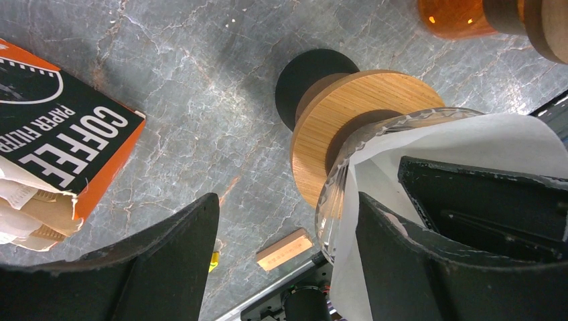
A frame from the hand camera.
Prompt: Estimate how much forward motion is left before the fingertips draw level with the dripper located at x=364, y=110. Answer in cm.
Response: about 4.3cm

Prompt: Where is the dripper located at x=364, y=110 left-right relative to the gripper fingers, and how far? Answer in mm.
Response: 44mm right

